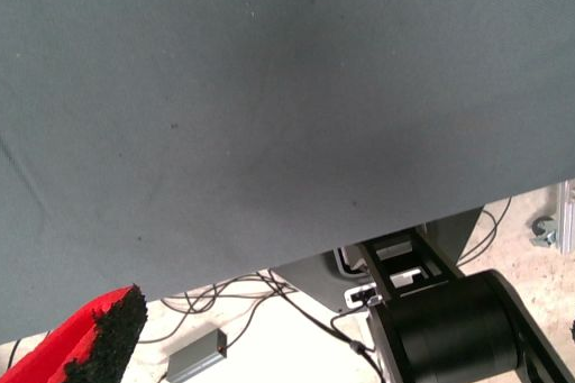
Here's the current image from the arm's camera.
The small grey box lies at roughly 4.6 feet from the camera.
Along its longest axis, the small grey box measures 0.8 feet.
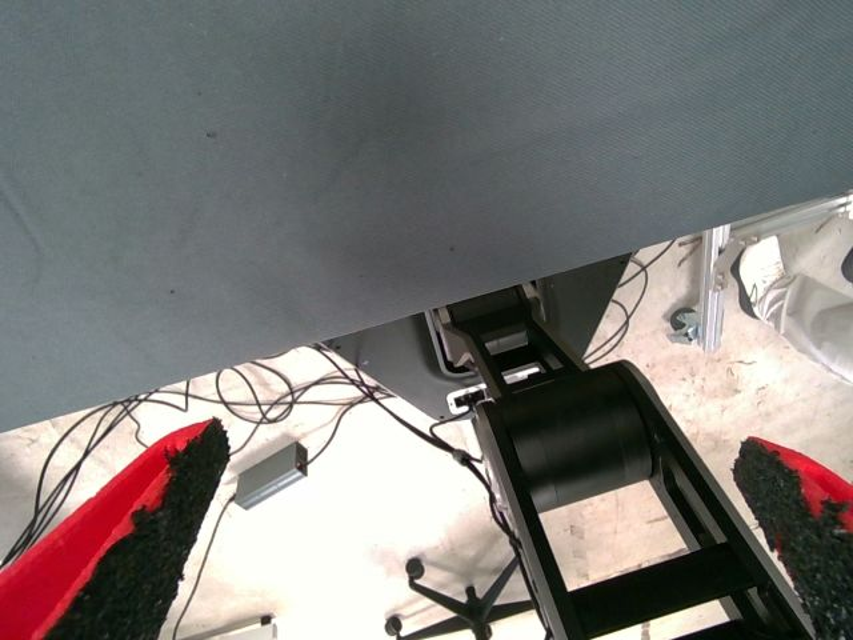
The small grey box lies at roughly 4.5 feet from the camera.
